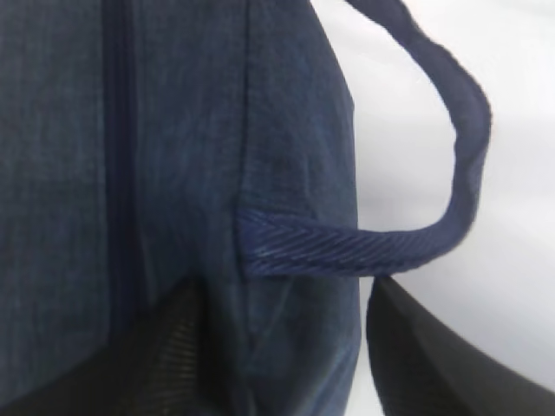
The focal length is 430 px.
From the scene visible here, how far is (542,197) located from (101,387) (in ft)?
0.898

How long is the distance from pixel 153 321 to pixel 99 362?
0.052ft

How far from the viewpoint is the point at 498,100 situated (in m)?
0.295

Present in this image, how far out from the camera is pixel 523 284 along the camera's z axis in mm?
244

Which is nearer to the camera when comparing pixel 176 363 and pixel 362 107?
pixel 176 363

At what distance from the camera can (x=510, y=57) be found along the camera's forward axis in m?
0.306

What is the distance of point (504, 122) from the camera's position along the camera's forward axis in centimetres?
28.7

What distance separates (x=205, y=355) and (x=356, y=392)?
146mm

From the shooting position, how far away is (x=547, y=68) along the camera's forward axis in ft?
0.981

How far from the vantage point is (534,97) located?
0.959ft

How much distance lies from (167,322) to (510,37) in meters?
0.326

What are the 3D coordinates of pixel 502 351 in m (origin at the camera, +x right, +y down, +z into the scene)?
(0.121, 0.085, 0.232)

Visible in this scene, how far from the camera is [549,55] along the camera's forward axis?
0.993 ft

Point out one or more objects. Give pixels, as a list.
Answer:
- lunch bag (286, 329)
- handle (472, 132)

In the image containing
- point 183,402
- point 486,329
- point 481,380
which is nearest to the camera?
point 481,380

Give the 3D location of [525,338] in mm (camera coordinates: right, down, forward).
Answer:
(134, 78, 232)

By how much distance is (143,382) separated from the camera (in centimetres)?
7.2

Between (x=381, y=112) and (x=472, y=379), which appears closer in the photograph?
(x=472, y=379)
